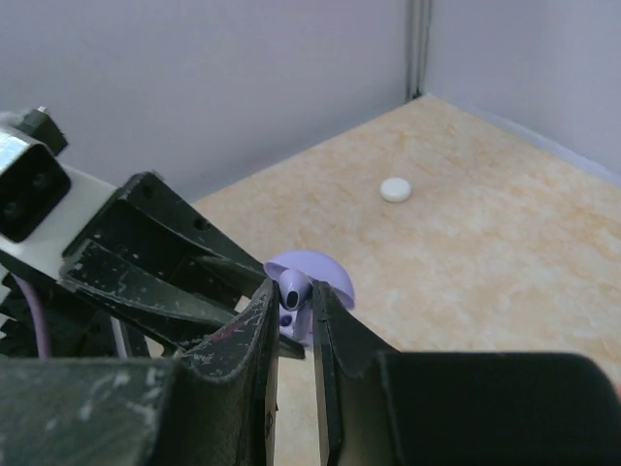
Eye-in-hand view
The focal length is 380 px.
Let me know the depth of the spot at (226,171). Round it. 30 in
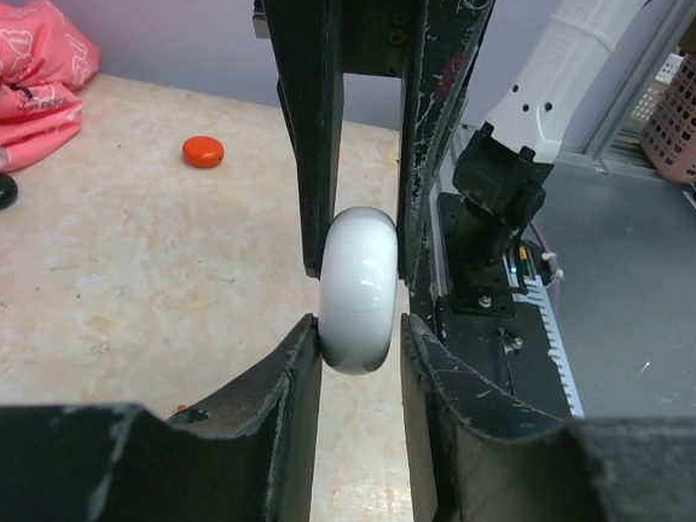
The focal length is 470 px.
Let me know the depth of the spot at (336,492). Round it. 13 in
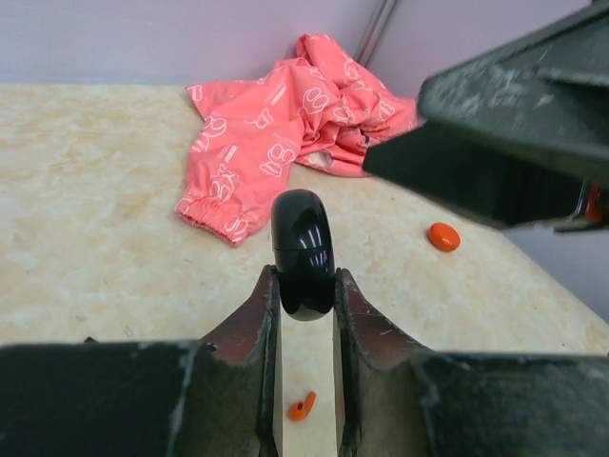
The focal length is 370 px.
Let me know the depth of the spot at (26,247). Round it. 13 in
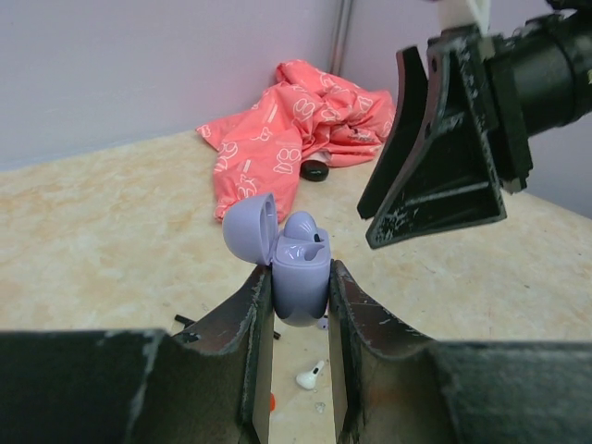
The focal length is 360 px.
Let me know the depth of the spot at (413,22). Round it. 29 in
